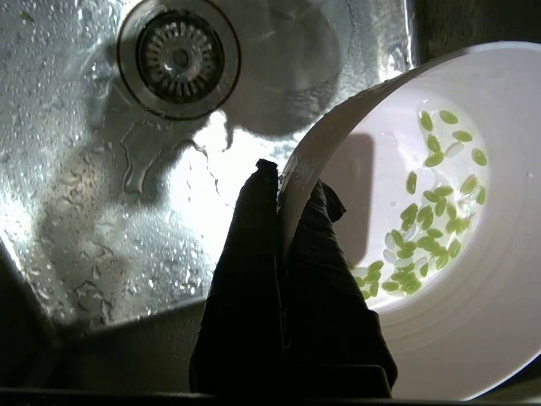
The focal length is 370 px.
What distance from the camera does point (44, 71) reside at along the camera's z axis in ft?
1.10

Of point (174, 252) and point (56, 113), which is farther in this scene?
point (174, 252)

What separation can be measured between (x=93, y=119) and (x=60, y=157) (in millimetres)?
53

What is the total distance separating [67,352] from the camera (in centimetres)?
40.9

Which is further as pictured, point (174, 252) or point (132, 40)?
point (174, 252)

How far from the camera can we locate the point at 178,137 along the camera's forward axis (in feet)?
1.28

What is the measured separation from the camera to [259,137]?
40.8 cm

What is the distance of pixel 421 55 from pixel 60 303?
482mm

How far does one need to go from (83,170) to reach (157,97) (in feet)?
0.36

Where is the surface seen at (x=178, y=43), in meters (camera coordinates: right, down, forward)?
(-0.092, -0.159, 0.360)

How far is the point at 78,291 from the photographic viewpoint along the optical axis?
0.41 m

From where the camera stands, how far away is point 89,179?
1.246 feet

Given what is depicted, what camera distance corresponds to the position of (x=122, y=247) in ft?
1.34

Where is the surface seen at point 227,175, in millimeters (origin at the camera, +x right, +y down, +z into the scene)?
(-48, -31, 412)

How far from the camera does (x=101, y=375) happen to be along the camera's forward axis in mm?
378

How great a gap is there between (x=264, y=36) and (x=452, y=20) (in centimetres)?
16.9

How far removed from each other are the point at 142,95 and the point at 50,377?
1.053ft

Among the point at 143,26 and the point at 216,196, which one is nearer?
the point at 143,26

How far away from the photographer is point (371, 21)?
390 mm

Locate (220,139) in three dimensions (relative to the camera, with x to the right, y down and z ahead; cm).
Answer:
(-5.5, -6.9, 40.0)

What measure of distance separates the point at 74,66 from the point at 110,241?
0.614 ft
